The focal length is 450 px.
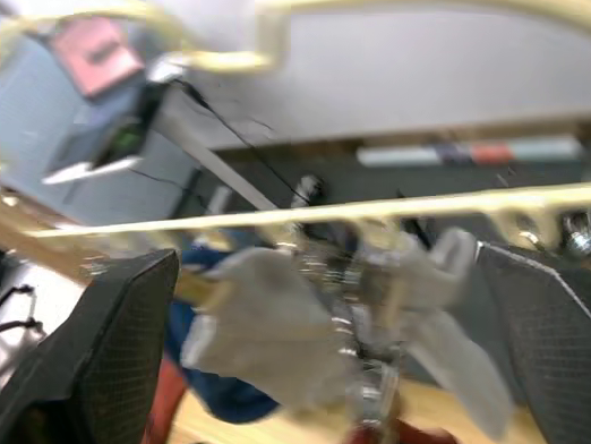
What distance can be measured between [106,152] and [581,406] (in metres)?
1.181

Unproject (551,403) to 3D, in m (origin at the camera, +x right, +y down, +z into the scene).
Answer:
(0.045, 0.032, 0.078)

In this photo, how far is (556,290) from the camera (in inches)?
3.01

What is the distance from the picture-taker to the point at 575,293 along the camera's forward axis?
0.236ft

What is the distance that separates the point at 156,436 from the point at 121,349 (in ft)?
1.654

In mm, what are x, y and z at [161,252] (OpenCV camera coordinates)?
(-31, 7, 101)

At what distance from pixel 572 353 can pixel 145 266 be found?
77mm

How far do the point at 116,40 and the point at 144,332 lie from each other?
1.277 m

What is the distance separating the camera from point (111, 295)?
2.96 inches

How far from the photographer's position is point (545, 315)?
0.263 feet

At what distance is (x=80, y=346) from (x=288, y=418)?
1.353ft

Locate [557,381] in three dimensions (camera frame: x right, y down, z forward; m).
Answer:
(0.045, 0.027, 0.076)

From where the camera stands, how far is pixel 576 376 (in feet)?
0.232

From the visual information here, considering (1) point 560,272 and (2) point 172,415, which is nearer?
(1) point 560,272

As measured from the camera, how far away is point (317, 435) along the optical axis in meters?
0.417

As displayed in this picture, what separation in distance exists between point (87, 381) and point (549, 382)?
3.01 inches

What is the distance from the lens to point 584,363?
6.9cm

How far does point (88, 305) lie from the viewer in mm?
73

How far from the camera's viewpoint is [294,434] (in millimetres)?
427
